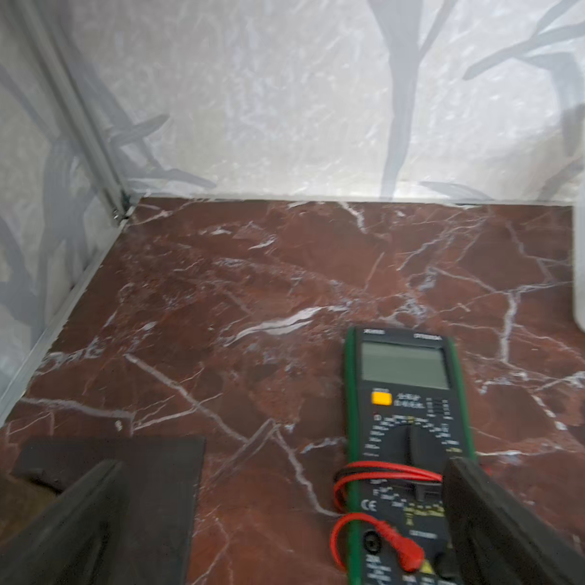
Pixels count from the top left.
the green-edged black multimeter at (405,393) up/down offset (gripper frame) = 8.3 centimeters down
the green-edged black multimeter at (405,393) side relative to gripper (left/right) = Right
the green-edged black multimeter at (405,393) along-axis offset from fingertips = 12.0 centimeters
